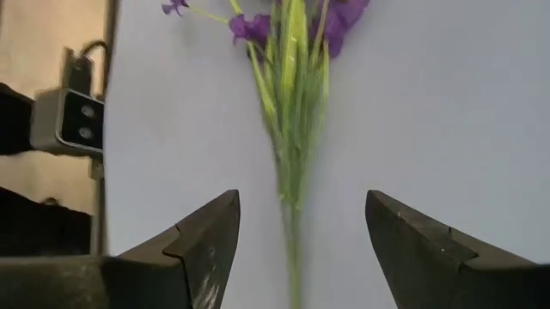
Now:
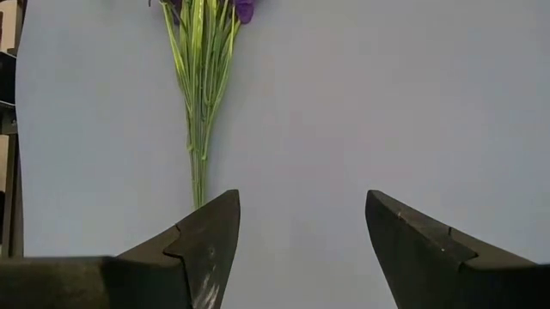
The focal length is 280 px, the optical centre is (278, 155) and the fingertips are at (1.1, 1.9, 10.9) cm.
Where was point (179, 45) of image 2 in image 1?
[266, 84]
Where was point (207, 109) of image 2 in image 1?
[298, 152]
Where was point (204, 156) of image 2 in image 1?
[299, 206]
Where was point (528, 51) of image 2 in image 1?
out of view
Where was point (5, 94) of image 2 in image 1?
[94, 141]
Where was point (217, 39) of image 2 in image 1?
[310, 78]
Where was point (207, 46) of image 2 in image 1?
[299, 86]
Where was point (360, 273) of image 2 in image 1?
out of view
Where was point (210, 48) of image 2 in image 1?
[301, 88]
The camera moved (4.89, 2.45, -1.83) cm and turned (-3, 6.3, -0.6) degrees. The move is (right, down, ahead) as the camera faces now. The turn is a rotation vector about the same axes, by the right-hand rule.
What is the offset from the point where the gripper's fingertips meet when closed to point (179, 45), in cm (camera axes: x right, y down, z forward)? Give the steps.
In image 1: (266, 84)
Lens distortion: small
Corrected for the turn = (266, 84) rotated by (3, -6.3, 0.6) degrees = (235, 67)
Shift in x = 235 - 179 = 56 px
Pixels from centre = 235 - 278 = -43 px
Depth = (focal length × move right - pixels from centre × move ahead) / shift = (280 × 4.89 - (-43) × (-1.83)) / 56 = (1369.2 - 78.69) / 56 = 1290.51 / 56 = 23.0 cm
Right of the camera ≈ -8.3 cm
Down from the camera ≈ -9.2 cm
Offset = (right, down, depth) - fingertips = (-8.3, -9.2, 23.0) - (1.1, 1.9, 10.9) = (-9.4, -11.1, 12.1) cm
Would the fingertips close on that exact spot? no
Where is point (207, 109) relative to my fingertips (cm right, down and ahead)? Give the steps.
In image 1: (298, 152)
Lens distortion: small
Corrected for the turn = (298, 152) rotated by (3, -6.3, 0.6) degrees = (267, 137)
Shift in x = 267 - 207 = 60 px
Pixels from centre = 267 - 278 = -11 px
Depth = (focal length × move right - pixels from centre × move ahead) / shift = (280 × 4.89 - (-11) × (-1.83)) / 60 = (1369.2 - 20.13) / 60 = 1349.07 / 60 = 22.5 cm
Right of the camera = (x - centre x) × depth / focal length = (207 - 278) × 22.5 / 280 = -5.7 cm
Down from the camera = (y - centre y) × depth / focal length = (109 - 155) × 22.5 / 280 = -3.7 cm
Offset = (right, down, depth) - fingertips = (-5.7, -3.7, 22.5) - (1.1, 1.9, 10.9) = (-6.8, -5.6, 11.6) cm
Would the fingertips close on that exact spot? no
